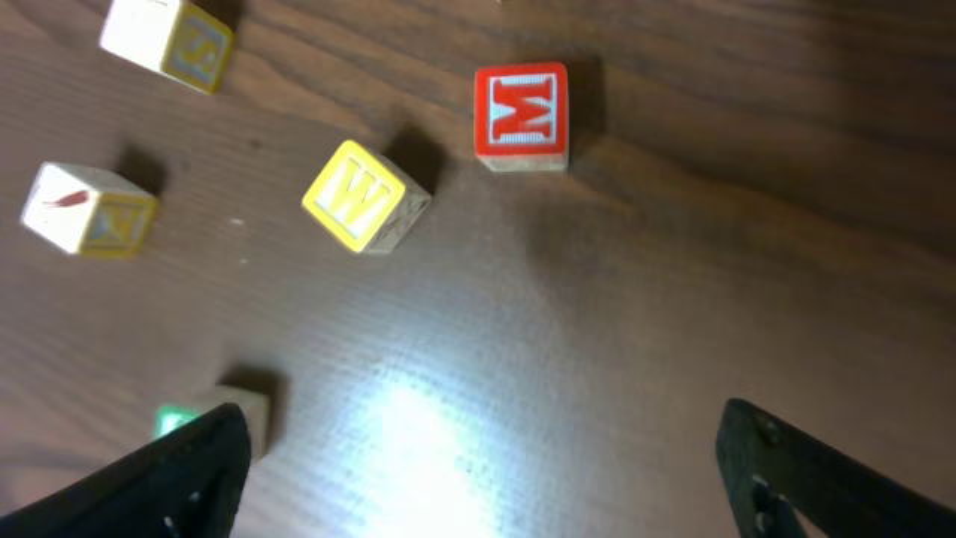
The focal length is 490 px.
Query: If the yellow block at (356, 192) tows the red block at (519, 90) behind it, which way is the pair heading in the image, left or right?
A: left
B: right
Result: A: left
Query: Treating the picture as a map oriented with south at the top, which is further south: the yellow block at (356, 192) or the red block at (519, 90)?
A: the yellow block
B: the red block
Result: B: the red block
